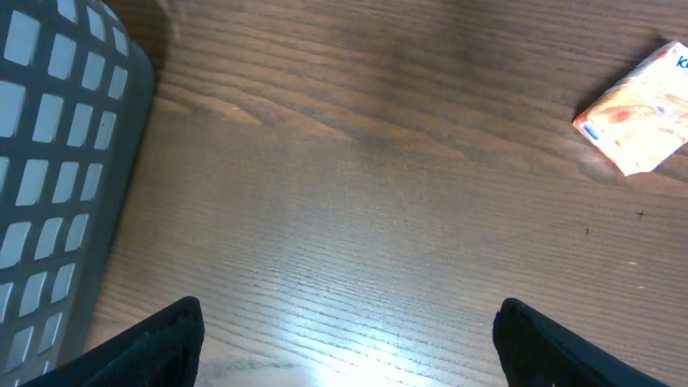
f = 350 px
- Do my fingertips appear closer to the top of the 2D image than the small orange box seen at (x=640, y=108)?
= no
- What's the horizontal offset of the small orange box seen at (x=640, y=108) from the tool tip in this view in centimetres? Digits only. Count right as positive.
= +19.2
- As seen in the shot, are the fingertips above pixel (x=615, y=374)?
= yes
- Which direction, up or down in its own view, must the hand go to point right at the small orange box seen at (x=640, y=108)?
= up
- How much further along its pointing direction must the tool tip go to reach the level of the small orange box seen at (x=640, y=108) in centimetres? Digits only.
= 15.8
